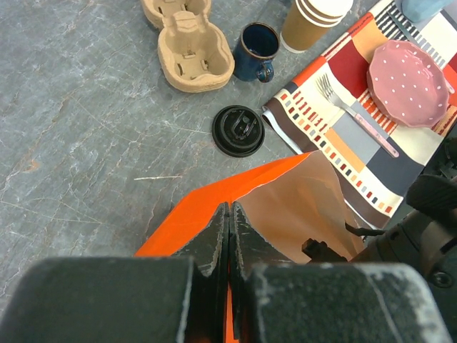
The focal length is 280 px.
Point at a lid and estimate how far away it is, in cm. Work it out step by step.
Pixel: (238, 131)
Endpoints: (212, 131), (263, 131)
Size in the image = 263 - 212 = 51 px
Actual size ≈ 8.5 cm
Depth = focal length · actual size / size in the image = 280 · 8.5 / 51 = 46.7 cm
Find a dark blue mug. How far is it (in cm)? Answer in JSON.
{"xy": [258, 46], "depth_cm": 46.0}
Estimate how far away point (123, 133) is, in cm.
42.0
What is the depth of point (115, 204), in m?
0.396
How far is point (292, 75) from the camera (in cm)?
52.3
